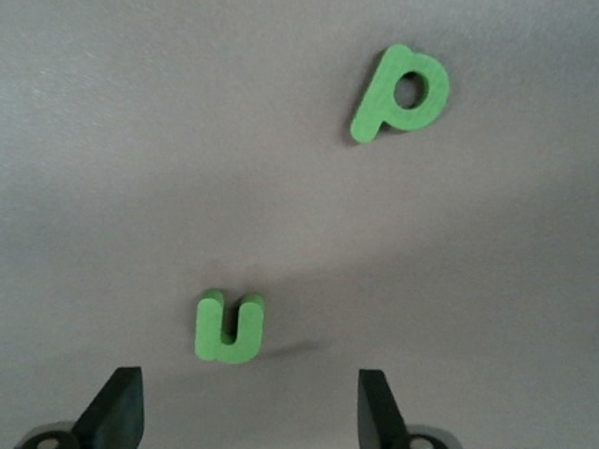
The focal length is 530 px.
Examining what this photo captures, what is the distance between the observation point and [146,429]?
200 millimetres

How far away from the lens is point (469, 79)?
6.63 inches

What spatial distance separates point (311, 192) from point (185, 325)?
66 millimetres

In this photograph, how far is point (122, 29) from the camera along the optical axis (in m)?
0.163

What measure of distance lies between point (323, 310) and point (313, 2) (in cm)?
10.3

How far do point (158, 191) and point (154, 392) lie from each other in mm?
77

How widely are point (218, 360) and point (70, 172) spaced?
0.278ft

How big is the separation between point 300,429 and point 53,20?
168 mm

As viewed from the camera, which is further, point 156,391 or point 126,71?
point 156,391

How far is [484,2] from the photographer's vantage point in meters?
0.163

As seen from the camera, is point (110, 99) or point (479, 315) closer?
point (110, 99)

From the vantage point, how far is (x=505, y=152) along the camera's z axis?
175mm

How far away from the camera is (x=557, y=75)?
6.63 inches

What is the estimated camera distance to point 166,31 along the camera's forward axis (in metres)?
0.163

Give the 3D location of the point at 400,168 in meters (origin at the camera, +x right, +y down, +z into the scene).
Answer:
(0.034, -0.019, 0.176)

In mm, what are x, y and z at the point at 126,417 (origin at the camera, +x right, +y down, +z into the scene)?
(-47, 52, 141)

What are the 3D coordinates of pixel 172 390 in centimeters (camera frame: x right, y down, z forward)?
(-4.8, 6.2, 19.6)

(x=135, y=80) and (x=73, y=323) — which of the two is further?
(x=73, y=323)

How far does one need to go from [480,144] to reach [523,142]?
1.4cm

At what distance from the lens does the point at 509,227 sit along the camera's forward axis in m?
0.181

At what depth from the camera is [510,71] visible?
168 mm
